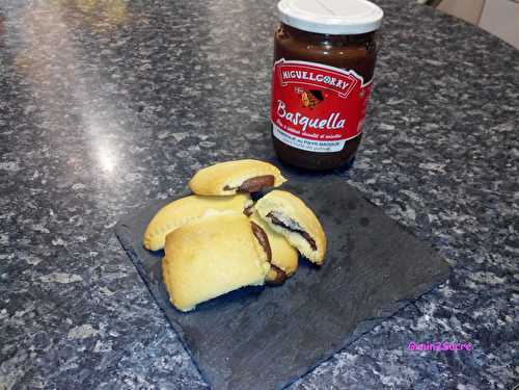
Calculate the distance from the biscuit located at (187, 215) to the chocolate filling located at (253, 184).
Approximately 6.1cm.

How much is the width of the jar label located at (317, 105)?
It's about 8.2cm across.

Check whether the width of the golden baked pastry located at (212, 259) is under 6cm.
no

Planning a pinch grasp on the stacked biscuit located at (233, 233): how wide is it?
Best guess: 12.6cm.

Give an estimate of the overall length of the biscuit located at (187, 215).
I'd put the biscuit located at (187, 215) at 8.7cm.

